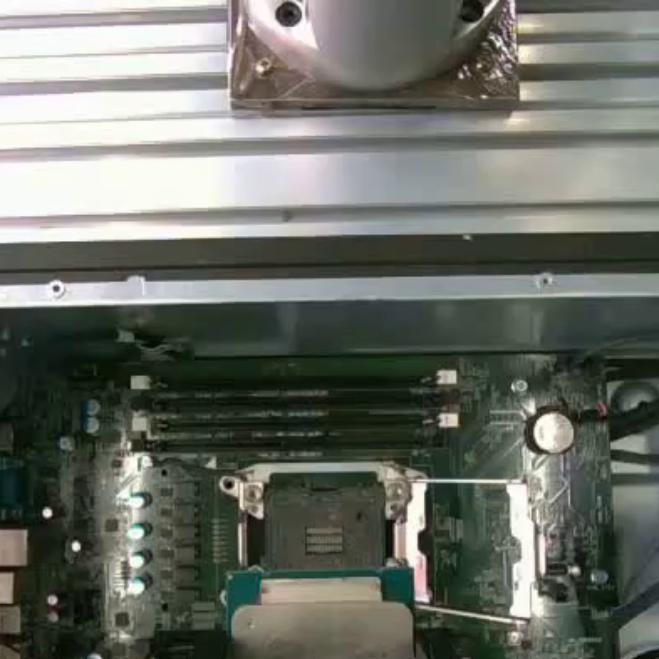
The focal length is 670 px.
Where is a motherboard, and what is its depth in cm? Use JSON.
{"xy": [156, 477], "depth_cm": 33.2}
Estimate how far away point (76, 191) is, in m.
0.371
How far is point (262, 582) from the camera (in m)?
0.163
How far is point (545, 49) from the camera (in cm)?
37.0
